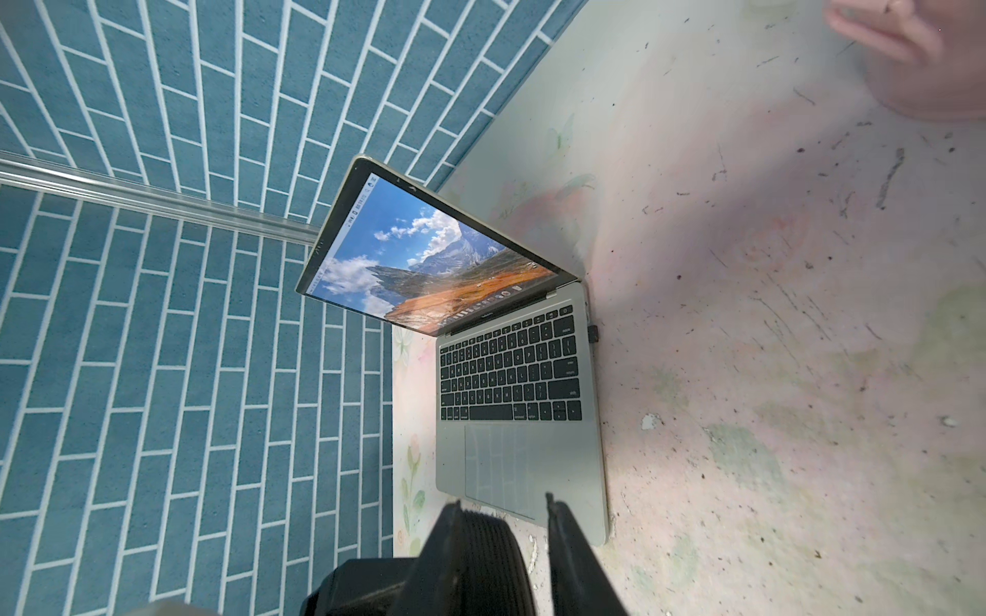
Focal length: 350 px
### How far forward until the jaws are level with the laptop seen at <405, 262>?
25.5 cm

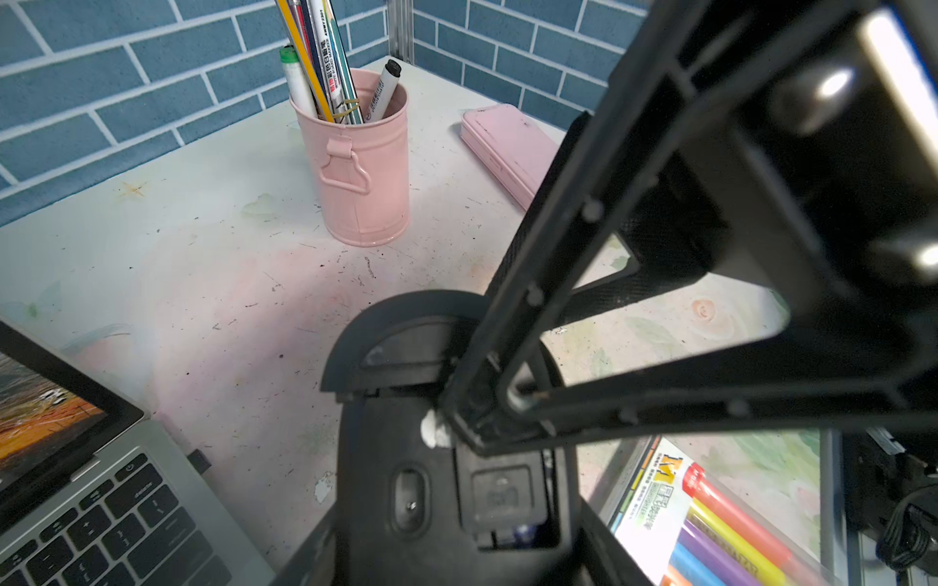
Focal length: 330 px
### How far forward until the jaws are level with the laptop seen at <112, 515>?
6.1 cm

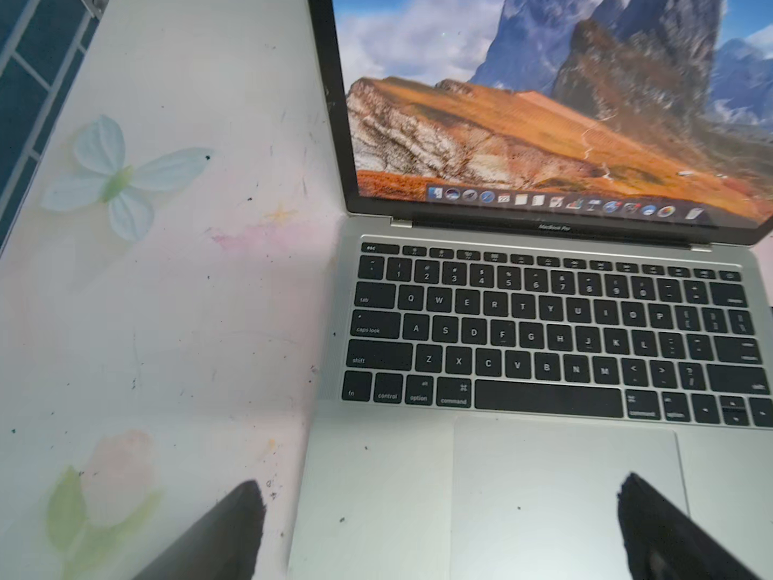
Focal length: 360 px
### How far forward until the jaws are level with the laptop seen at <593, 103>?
14.9 cm

